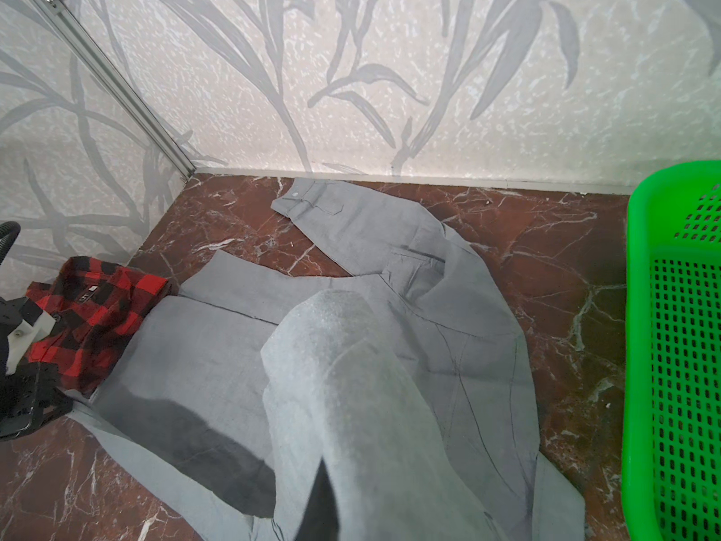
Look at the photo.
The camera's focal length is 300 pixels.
Question: The surface at column 189, row 497 is how far from the camera in centimeters?
Answer: approx. 34.3 cm

Question: The surface at column 366, row 93 is how far from the camera in centimeters?
Answer: approx. 49.4 cm

Question: The surface at column 25, row 493 is how far from the camera in centimeters?
Answer: approx. 42.9 cm

Question: The surface at column 403, row 99 is how far from the camera in centimeters?
Answer: approx. 48.2 cm

Question: The surface at column 530, row 131 is how far from the camera in centimeters?
Answer: approx. 46.0 cm

